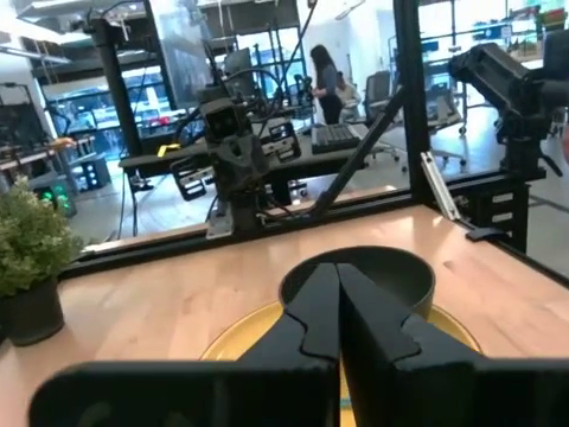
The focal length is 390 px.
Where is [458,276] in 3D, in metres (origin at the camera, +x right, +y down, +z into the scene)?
(0.228, 0.083, 0.490)

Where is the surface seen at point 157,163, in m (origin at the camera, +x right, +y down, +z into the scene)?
(-0.377, -0.149, 1.158)

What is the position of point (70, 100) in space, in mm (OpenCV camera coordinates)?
(-2519, -1336, 4634)

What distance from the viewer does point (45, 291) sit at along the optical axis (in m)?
0.520

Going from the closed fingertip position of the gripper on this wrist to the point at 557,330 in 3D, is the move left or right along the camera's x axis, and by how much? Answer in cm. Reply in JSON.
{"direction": "right", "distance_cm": 25.6}

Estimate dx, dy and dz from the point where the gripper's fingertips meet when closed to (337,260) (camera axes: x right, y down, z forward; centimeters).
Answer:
(4.5, 3.3, 32.7)

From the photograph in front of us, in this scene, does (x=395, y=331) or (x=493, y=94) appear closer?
(x=395, y=331)

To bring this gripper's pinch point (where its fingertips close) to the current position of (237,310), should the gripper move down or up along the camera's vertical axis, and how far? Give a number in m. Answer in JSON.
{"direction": "down", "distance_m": 0.110}

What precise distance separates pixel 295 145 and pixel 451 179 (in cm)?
43.4

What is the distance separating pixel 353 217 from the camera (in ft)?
2.524

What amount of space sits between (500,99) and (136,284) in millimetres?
810

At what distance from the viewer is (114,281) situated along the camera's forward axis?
683mm

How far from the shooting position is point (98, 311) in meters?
0.590

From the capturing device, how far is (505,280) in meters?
0.461

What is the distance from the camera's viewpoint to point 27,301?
0.504m

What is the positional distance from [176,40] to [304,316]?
3.951 ft

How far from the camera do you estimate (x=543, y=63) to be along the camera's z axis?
69.3 centimetres

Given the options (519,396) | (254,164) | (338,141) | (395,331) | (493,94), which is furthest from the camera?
(338,141)

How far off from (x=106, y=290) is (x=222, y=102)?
14.63 inches

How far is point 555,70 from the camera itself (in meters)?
0.668

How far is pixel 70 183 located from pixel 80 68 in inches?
53.40

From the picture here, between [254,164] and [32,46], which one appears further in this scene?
[32,46]

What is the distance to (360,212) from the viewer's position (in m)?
0.770

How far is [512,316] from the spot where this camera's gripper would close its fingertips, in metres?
0.378

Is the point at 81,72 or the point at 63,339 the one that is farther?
the point at 81,72

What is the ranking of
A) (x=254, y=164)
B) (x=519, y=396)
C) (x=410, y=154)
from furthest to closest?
1. (x=410, y=154)
2. (x=254, y=164)
3. (x=519, y=396)

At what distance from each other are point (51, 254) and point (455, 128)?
14.825 feet
